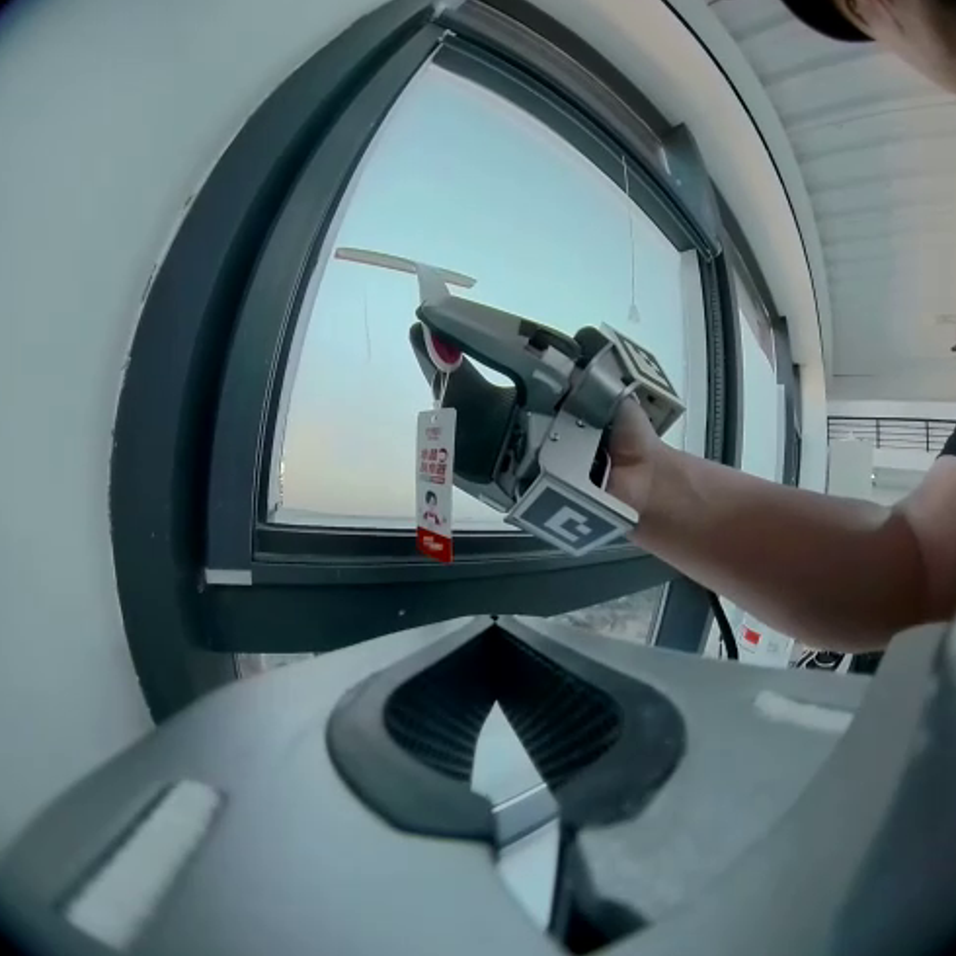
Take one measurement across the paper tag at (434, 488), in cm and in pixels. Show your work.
Physical span ≈ 9.7 cm
Edges: (434, 558), (436, 408)
Span in pixels = √((436 − 434)² + (558 − 408)²) = 150 px
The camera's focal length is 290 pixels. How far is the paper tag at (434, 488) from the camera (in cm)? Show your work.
Distance from the camera = focal length × physical span ÷ span in pixels = 290 × 9.7 ÷ 150 = 18.8 cm
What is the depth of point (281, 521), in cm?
20.0
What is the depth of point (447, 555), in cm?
18.0
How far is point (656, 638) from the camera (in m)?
0.665
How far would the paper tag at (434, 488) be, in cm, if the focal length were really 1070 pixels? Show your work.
Distance from the camera = focal length × physical span ÷ span in pixels = 1070 × 9.7 ÷ 150 = 69.2 cm
